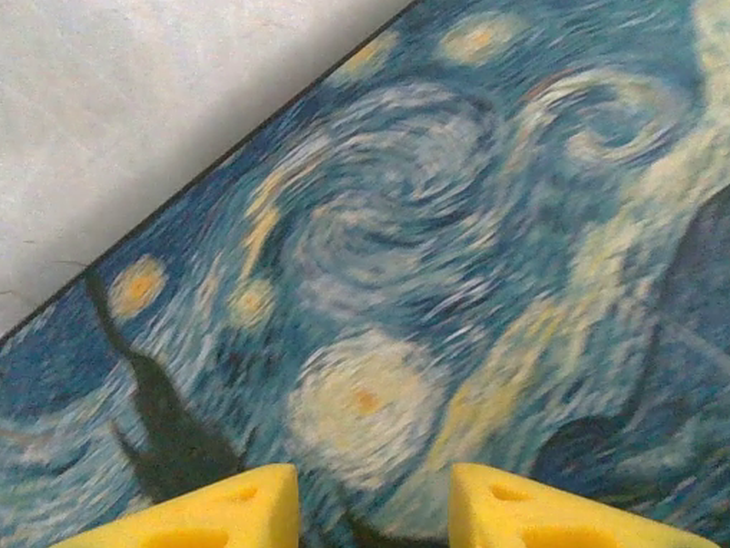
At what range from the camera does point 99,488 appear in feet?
0.431

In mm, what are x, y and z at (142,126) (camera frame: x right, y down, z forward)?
(-66, -43, 167)

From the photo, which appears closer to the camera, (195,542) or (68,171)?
(195,542)

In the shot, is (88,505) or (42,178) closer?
(88,505)

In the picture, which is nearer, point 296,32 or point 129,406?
point 129,406

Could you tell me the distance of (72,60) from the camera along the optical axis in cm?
15.0

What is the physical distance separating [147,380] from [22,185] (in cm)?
7.0

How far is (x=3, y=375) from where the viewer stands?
0.155m

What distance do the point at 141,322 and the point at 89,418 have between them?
0.086ft

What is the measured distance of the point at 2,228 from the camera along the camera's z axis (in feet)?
0.529

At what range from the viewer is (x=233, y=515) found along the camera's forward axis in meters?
0.071

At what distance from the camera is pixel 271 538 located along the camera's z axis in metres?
0.071

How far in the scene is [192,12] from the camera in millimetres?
159

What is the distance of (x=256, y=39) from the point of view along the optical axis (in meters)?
0.171

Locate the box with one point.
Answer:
[494,221]

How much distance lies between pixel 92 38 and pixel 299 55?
0.060 metres

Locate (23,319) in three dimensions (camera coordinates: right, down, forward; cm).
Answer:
(-9.9, 1.3, 16.3)
